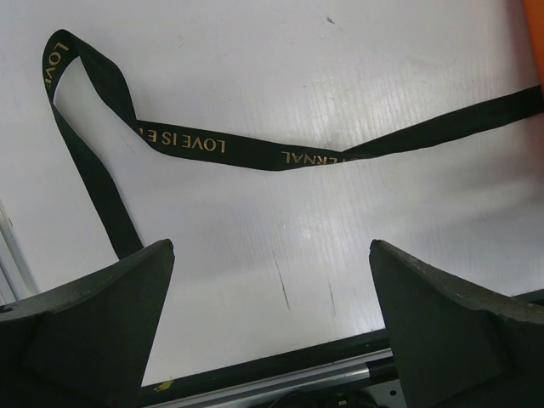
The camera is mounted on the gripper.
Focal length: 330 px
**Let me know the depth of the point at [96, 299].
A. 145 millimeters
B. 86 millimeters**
B

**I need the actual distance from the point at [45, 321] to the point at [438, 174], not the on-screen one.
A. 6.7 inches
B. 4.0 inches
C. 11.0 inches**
C

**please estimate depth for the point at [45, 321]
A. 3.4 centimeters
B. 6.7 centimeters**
B

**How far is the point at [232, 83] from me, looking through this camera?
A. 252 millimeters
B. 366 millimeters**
A

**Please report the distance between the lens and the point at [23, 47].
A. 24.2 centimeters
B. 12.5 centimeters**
A

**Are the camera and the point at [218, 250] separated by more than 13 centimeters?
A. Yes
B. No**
A

